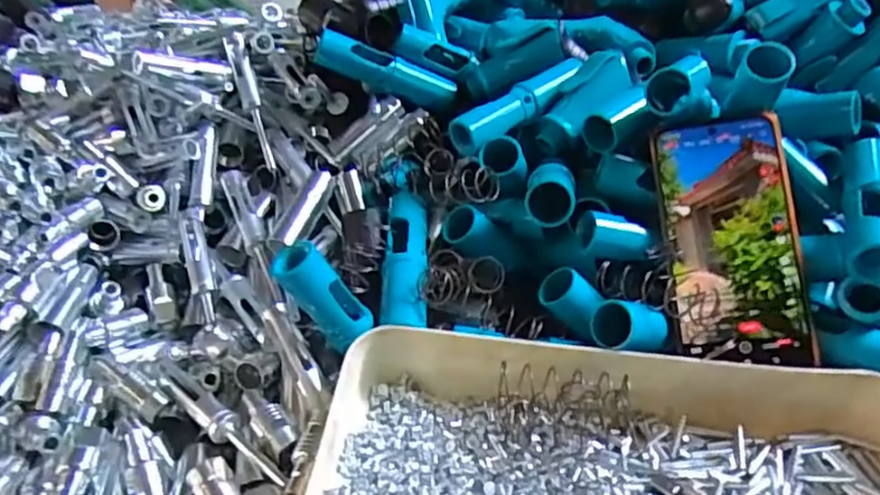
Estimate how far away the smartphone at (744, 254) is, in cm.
41.0
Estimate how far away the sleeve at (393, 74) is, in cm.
55.3
